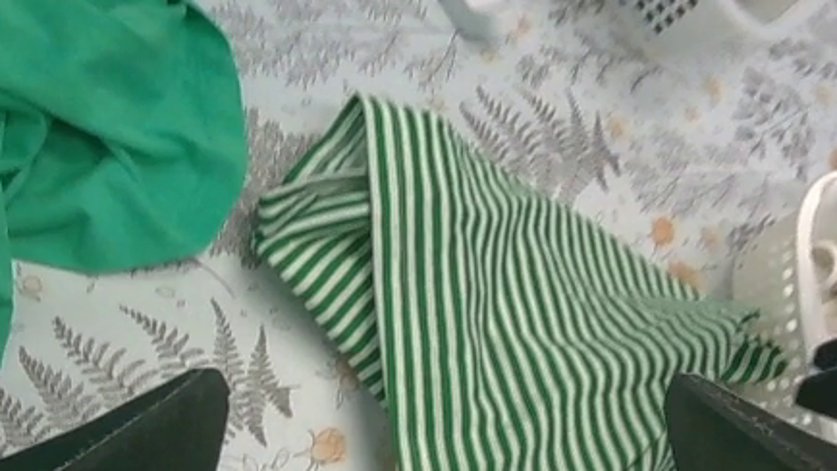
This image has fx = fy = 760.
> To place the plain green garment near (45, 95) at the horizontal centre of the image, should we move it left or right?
right
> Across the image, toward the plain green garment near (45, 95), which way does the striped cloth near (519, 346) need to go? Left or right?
left
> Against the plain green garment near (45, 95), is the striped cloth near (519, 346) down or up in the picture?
down
